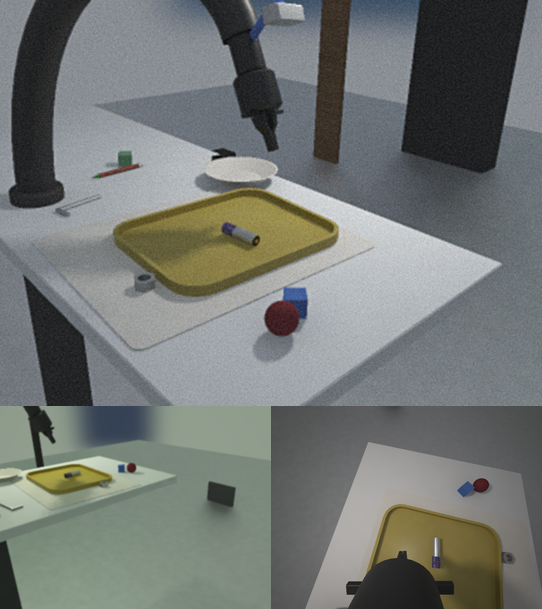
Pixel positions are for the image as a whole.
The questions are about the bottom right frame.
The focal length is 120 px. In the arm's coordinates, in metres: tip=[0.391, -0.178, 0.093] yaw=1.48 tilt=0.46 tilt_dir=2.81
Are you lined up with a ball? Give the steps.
Ball: pixel (481, 485)
Spot straight below the gripper: (399, 553)
Gap right in the picture ≈ 0.218 m
Gap up in the picture ≈ 0.173 m
Picture right, in the arm's axes = (cos(yaw), sin(yaw)) = (cos(1.48), sin(1.48)) = (0.091, 0.996)
Picture up, in the arm's axes = (-sin(yaw), cos(yaw)) = (-0.996, 0.091)
Move = gap right × picture right + gap up × picture up = 0.218 × (0.091, 0.996) + 0.173 × (-0.996, 0.091) = (-0.152, 0.233) m
Goal = tip + move = (0.391, -0.178) + (-0.152, 0.233) = (0.239, 0.055) m
Distance to move = √((-0.152)² + 0.233²) = 0.278 m
Lined up (within 0.02 m)? 0.278 ≥ 0.02, so no
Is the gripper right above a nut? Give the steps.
Nut: pixel (509, 557)
Spot straight below the gripper: (399, 553)
Gap right in the picture ≈ 0.268 m
Gap up in the picture ≈ -0.013 m
Picture right, in the arm's axes = (cos(yaw), sin(yaw)) = (cos(1.48), sin(1.48)) = (0.091, 0.996)
Picture up, in the arm's axes = (-sin(yaw), cos(yaw)) = (-0.996, 0.091)
Move = gap right × picture right + gap up × picture up = 0.268 × (0.091, 0.996) + (-0.013) × (-0.996, 0.091) = (0.037, 0.266) m
Goal = tip + move = (0.391, -0.178) + (0.037, 0.266) = (0.428, 0.088) m
Distance to move = √(0.037² + 0.266²) = 0.269 m
Lined up (within 0.02 m)? 0.269 ≥ 0.02, so no
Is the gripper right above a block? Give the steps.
Block: pixel (465, 489)
Spot straight below the gripper: (399, 553)
Gap right in the picture ≈ 0.178 m
Gap up in the picture ≈ 0.163 m
Picture right, in the arm's axes = (cos(yaw), sin(yaw)) = (cos(1.48), sin(1.48)) = (0.091, 0.996)
Picture up, in the arm's axes = (-sin(yaw), cos(yaw)) = (-0.996, 0.091)
Move = gap right × picture right + gap up × picture up = 0.178 × (0.091, 0.996) + 0.163 × (-0.996, 0.091) = (-0.146, 0.192) m
Goal = tip + move = (0.391, -0.178) + (-0.146, 0.192) = (0.245, 0.014) m
Distance to move = √((-0.146)² + 0.192²) = 0.241 m
Lined up (within 0.02 m)? 0.241 ≥ 0.02, so no
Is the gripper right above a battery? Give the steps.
Battery: pixel (436, 553)
Spot straight below the gripper: (399, 553)
Gap right in the picture ≈ 0.081 m
Gap up in the picture ≈ 0.001 m
Picture right, in the arm's axes = (cos(yaw), sin(yaw)) = (cos(1.48), sin(1.48)) = (0.091, 0.996)
Picture up, in the arm's axes = (-sin(yaw), cos(yaw)) = (-0.996, 0.091)
Move = gap right × picture right + gap up × picture up = 0.081 × (0.091, 0.996) + 0.001 × (-0.996, 0.091) = (0.006, 0.081) m
Goal = tip + move = (0.391, -0.178) + (0.006, 0.081) = (0.397, -0.097) m
Distance to move = √(0.006² + 0.081²) = 0.081 m
Lined up (within 0.02 m)? 0.081 ≥ 0.02, so no
